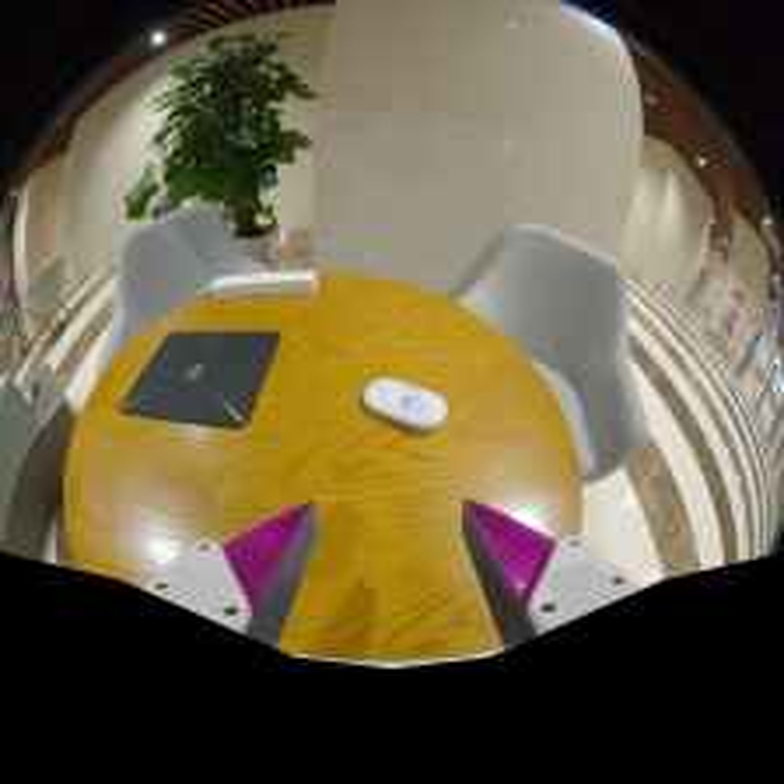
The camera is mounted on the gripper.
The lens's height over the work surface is 29.5 cm.
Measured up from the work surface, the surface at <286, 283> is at 2.3 cm.
